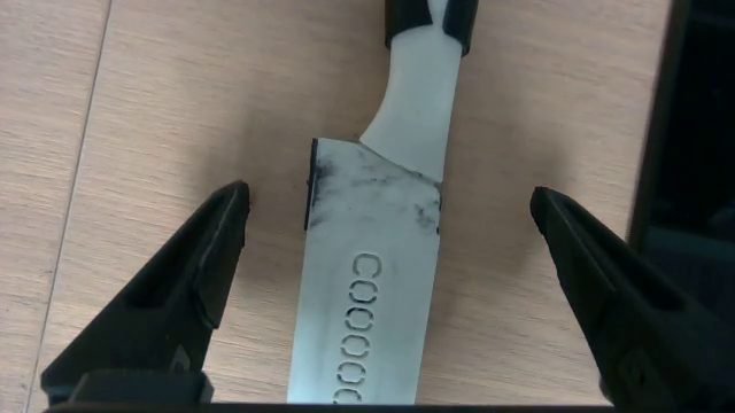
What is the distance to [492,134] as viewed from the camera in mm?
142

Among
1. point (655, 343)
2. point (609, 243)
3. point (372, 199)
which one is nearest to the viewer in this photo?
point (655, 343)

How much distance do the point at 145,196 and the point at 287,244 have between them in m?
0.06

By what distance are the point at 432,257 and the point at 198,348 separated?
0.242 ft

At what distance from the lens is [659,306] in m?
0.08

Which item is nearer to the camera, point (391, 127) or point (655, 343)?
point (655, 343)

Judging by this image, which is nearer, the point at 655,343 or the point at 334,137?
the point at 655,343

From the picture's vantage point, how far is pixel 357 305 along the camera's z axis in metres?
0.12

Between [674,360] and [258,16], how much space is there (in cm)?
15.1

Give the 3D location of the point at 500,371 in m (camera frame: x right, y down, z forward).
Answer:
(0.054, 0.066, 0.147)

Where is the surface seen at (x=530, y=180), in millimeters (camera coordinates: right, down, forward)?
(64, -9, 144)

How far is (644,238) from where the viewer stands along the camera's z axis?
14.2cm

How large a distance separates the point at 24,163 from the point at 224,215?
0.09 metres

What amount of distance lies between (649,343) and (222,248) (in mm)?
100

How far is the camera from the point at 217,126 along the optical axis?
0.14 meters

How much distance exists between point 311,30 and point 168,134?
65 millimetres

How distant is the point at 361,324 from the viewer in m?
0.12

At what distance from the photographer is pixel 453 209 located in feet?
0.47

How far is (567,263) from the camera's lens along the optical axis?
104 millimetres

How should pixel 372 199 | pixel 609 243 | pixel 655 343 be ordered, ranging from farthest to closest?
1. pixel 372 199
2. pixel 609 243
3. pixel 655 343

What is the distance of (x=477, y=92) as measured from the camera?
0.463 feet

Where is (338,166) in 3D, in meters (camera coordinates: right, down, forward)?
(-0.008, -0.012, 0.123)
